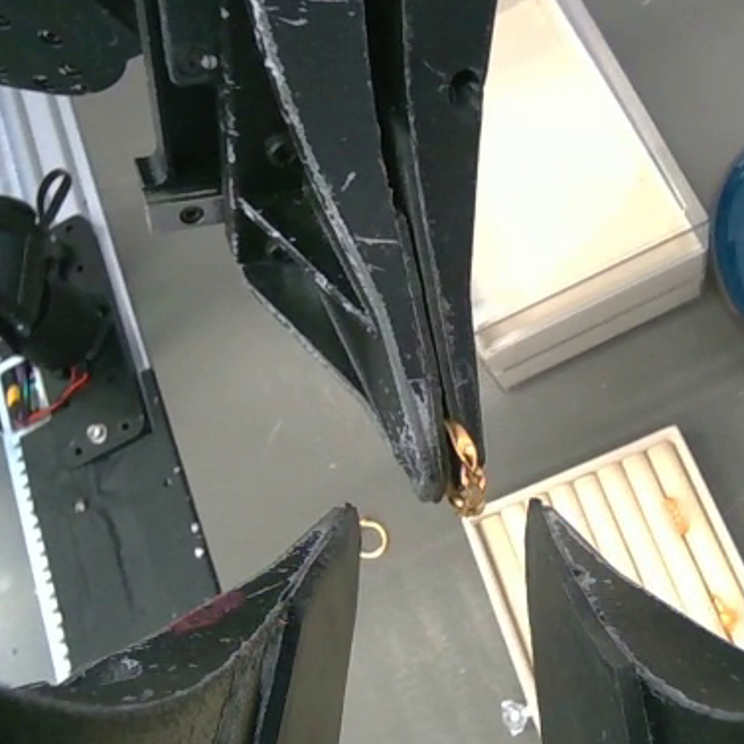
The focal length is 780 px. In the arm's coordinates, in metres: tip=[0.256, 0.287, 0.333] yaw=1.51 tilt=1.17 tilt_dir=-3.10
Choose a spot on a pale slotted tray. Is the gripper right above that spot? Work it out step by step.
Pale slotted tray: pixel (640, 502)
Spot straight below the gripper: (571, 609)
Offset right in the picture ≈ 0.043 m
Offset up in the picture ≈ 0.058 m
Picture right, in the arm's axes = (cos(yaw), sin(yaw)) = (cos(1.51), sin(1.51)) = (0.061, 0.998)
Picture up, in the arm's axes = (-sin(yaw), cos(yaw)) = (-0.998, 0.061)
Move = offset right * picture right + offset up * picture up = 0.043 * (0.061, 0.998) + 0.058 * (-0.998, 0.061) = (-0.055, 0.046) m
Target = tip + move = (0.256, 0.287) + (-0.055, 0.046) = (0.201, 0.333) m
Distance to move = sqrt((-0.055)^2 + 0.046^2) = 0.072 m
Lined up (within 0.02 m)? 0.072 >= 0.02, so no
